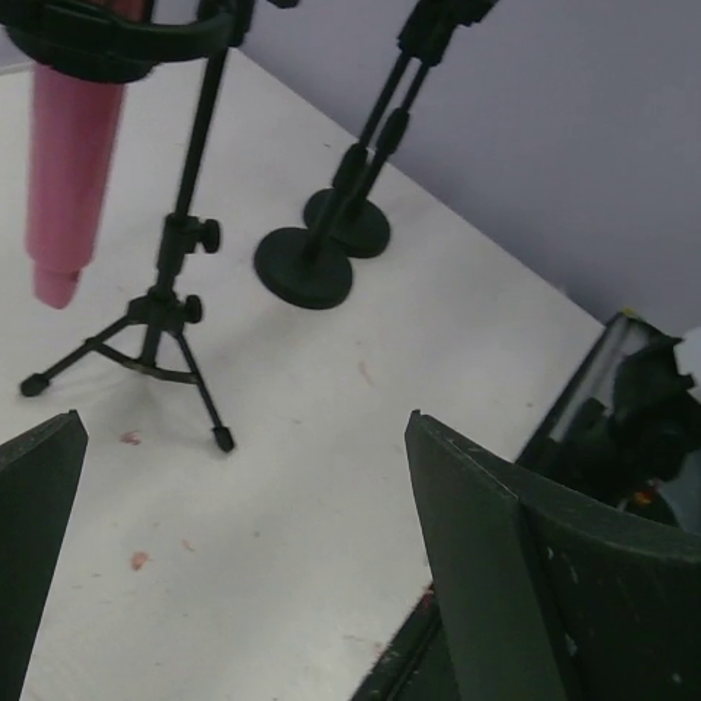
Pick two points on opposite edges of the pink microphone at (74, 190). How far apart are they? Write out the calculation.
True size ≈ 2.9 cm
Endpoints: (30, 183), (103, 196)
Size in pixels = √((103 - 30)² + (196 - 183)²) = 74 px
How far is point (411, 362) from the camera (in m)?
0.572
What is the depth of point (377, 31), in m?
0.772
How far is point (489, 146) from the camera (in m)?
0.752
